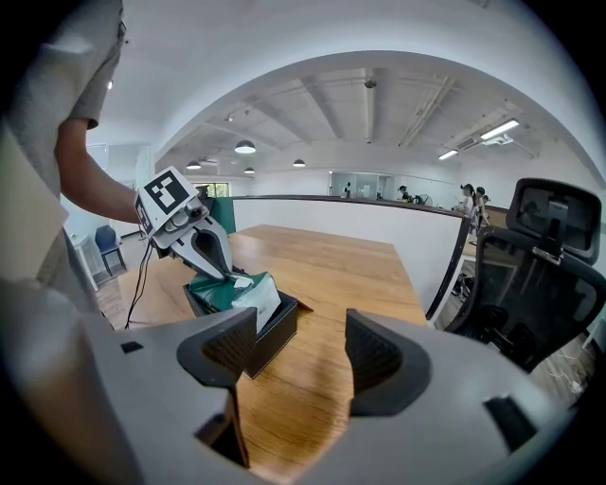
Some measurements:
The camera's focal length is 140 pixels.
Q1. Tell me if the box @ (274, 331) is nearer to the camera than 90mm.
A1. no

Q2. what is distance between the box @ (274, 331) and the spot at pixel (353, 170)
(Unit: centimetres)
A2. That's roughly 667.4cm.

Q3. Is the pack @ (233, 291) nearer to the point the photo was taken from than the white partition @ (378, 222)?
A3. yes

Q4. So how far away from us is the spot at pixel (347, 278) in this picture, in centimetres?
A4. 47.6cm or so.

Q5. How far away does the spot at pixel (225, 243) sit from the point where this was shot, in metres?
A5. That's 0.241m.

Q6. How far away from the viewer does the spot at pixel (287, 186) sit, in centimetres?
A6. 683.6cm from the camera.

